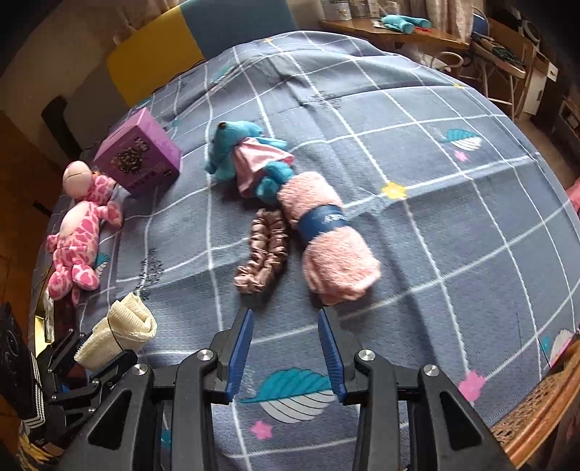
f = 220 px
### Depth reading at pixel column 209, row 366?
About 2.8 inches.

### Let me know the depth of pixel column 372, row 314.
About 6.5 inches.

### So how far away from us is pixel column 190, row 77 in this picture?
About 19.7 inches.

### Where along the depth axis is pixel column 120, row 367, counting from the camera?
About 5.2 inches.

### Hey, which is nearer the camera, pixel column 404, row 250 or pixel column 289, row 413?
Pixel column 289, row 413.

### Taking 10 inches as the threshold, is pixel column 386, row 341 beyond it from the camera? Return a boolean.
False

